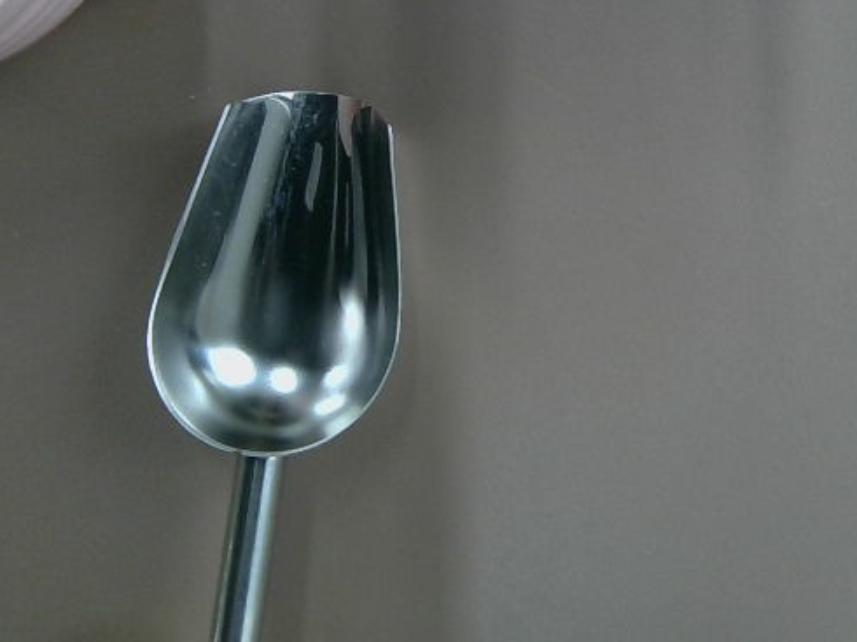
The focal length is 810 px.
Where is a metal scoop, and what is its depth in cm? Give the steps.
Location: (278, 300)
Edge pixels: (149, 326), (374, 398)
Span in pixels = √((374 - 149)² + (398 - 326)²) = 236 px
True span ≈ 9.4 cm
Depth = focal length × true span / span in pixels = 810 × 9.4 / 236 = 32.3 cm
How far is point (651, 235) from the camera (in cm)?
35.3
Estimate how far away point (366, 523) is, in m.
0.359
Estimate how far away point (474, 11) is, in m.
0.352
